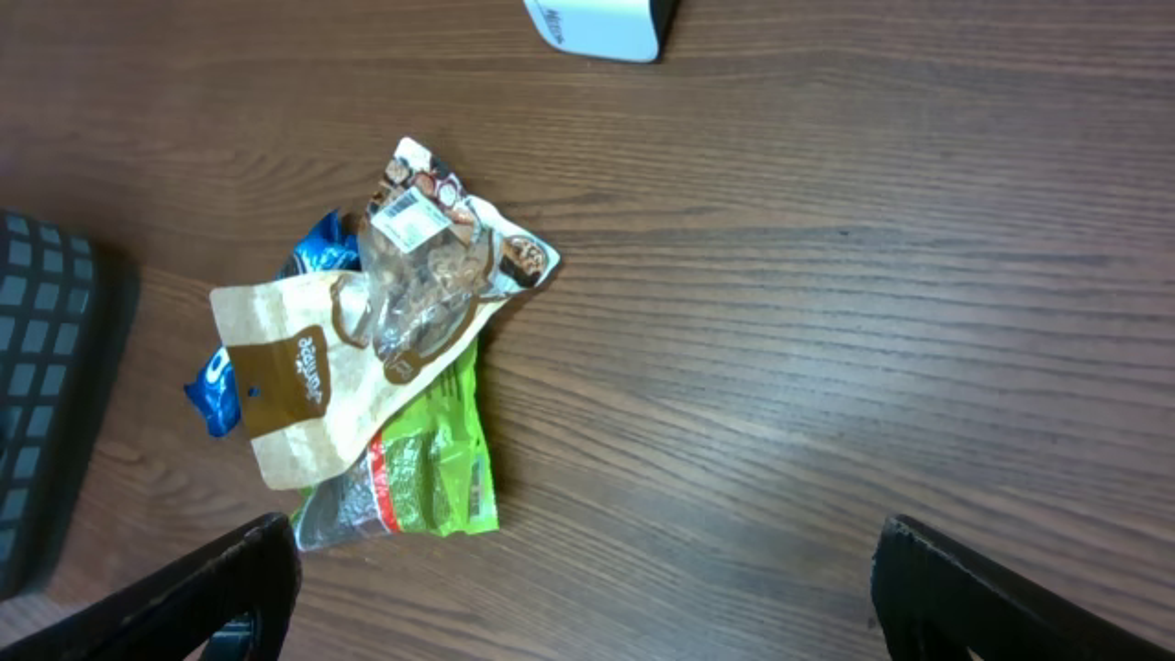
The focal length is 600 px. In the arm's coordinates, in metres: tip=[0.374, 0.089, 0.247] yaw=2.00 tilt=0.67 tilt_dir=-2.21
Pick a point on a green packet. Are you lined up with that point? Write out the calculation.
Green packet: at (414, 487)
Where the gripper would land if it went straight down: (748, 455)
Error right in the picture ≈ -0.199 m
Error up in the picture ≈ -0.024 m
Picture right, in the arm's axes = (cos(yaw), sin(yaw)) = (cos(2.00), sin(2.00)) = (-0.416, 0.909)
Picture up, in the arm's axes = (-sin(yaw), cos(yaw)) = (-0.909, -0.416)
Move = error right · picture right + error up · picture up = -0.199 · (-0.416, 0.909) + (-0.024) · (-0.909, -0.416) = (0.105, -0.171) m
New position = tip + move = (0.374, 0.089) + (0.105, -0.171) = (0.479, -0.082) m
Length of the move = √(0.105² + (-0.171)²) = 0.201 m
Lined up (within 0.02 m)? 0.201 ≥ 0.02, so no
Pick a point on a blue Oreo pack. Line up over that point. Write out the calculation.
Blue Oreo pack: at (327, 248)
Where the gripper would land if it went straight down: (748, 455)
Error right in the picture ≈ -0.289 m
Error up in the picture ≈ 0.139 m
Picture right, in the arm's axes = (cos(yaw), sin(yaw)) = (cos(2.00), sin(2.00)) = (-0.416, 0.909)
Picture up, in the arm's axes = (-sin(yaw), cos(yaw)) = (-0.909, -0.416)
Move = error right · picture right + error up · picture up = -0.289 · (-0.416, 0.909) + 0.139 · (-0.909, -0.416) = (-0.006, -0.321) m
New position = tip + move = (0.374, 0.089) + (-0.006, -0.321) = (0.368, -0.232) m
Length of the move = √((-0.006)² + (-0.321)²) = 0.321 m
Lined up already (within 0.02 m)? 0.321 ≥ 0.02, so no
